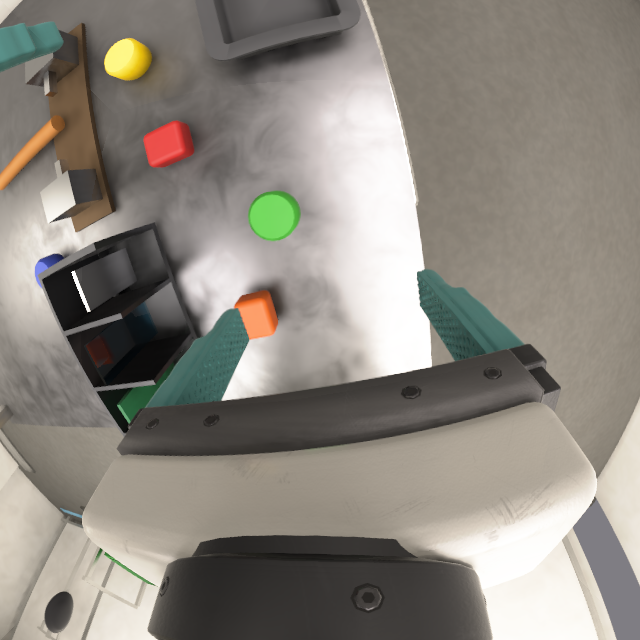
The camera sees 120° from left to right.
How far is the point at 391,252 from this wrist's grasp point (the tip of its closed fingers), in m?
0.225

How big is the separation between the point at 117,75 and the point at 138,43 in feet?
0.166

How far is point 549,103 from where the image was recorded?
2.700 ft

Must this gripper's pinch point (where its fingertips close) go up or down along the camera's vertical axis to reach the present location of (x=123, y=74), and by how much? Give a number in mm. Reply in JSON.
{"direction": "up", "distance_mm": 310}

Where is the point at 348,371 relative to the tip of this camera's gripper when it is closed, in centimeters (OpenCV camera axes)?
(3.8, 8.6, 27.2)

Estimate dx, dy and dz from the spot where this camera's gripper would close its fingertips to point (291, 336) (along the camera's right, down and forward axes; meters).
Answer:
(-0.046, 0.032, 0.250)

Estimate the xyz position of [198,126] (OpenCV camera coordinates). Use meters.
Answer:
(-0.154, -0.246, 0.312)

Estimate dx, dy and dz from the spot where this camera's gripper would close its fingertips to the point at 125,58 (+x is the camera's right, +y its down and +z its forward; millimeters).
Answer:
(-252, -323, 41)

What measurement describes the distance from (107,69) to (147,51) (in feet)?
0.192

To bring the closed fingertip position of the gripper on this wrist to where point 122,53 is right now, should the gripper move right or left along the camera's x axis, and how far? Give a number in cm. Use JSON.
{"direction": "left", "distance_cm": 25.8}

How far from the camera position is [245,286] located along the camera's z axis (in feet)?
1.328

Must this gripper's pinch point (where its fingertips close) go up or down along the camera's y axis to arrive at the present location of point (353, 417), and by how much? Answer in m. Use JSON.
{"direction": "down", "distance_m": 0.029}

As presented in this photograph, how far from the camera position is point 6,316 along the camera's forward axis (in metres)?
0.446

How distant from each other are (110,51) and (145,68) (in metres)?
0.061

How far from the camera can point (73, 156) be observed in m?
0.308

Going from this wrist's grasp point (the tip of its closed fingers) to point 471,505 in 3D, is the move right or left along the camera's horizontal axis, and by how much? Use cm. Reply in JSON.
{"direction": "right", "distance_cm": 1.8}

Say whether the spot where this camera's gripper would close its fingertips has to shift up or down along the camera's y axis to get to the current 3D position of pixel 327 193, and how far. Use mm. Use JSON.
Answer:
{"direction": "up", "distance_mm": 146}

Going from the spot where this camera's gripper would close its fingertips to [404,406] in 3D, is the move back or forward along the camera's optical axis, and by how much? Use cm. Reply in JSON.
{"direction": "back", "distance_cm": 12.2}

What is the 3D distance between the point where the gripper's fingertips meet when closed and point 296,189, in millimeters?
225

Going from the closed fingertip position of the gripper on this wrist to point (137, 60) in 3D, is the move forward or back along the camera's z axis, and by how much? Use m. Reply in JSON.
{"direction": "forward", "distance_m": 0.052}
